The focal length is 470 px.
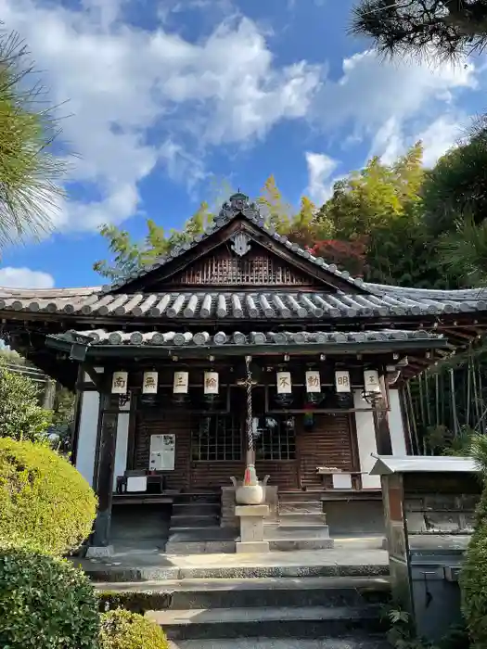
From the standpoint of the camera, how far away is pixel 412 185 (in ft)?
64.8

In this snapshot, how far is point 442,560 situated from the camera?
4551 millimetres

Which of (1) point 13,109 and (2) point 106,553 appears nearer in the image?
(1) point 13,109

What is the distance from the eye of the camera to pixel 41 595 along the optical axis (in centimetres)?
316

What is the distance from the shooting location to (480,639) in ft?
11.1

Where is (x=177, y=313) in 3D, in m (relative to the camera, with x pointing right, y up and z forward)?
(-1.18, 0.19, 8.36)

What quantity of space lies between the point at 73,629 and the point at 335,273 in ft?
28.3

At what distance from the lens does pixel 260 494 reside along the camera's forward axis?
6715 millimetres

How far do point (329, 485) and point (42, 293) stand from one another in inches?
274

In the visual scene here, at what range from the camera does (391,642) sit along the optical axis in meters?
4.27

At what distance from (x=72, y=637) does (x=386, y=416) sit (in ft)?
18.7

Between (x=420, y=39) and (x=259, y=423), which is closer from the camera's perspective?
(x=420, y=39)

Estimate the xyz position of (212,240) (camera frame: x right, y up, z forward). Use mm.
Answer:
(-702, 1924, 10695)

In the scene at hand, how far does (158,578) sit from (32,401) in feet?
29.8

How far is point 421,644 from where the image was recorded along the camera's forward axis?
4027 millimetres

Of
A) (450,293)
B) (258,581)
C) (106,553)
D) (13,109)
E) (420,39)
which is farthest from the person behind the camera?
(450,293)

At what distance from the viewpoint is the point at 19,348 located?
29.3 ft

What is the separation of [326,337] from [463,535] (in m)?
3.19

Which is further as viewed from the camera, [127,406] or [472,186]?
[127,406]

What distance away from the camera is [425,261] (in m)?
17.7

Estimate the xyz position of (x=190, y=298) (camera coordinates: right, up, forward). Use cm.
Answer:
(-111, 56, 983)

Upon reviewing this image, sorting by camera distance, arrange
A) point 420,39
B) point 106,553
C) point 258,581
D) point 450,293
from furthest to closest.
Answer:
point 450,293 → point 106,553 → point 258,581 → point 420,39

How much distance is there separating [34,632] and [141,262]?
20.8 metres
